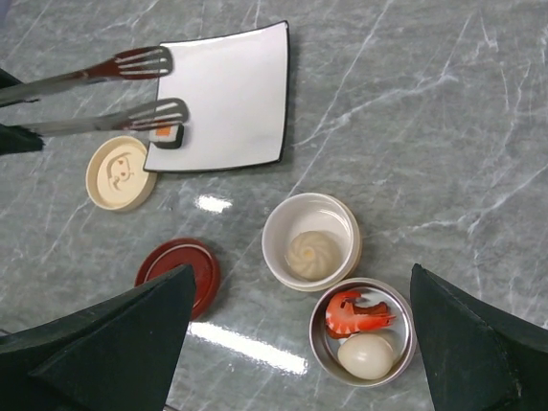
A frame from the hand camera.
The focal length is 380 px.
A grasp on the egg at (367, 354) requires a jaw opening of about 52 millimeters.
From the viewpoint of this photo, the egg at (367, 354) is 401 millimeters away.
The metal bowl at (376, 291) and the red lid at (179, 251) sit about 273 millimeters from each other.
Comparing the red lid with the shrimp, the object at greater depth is the red lid.
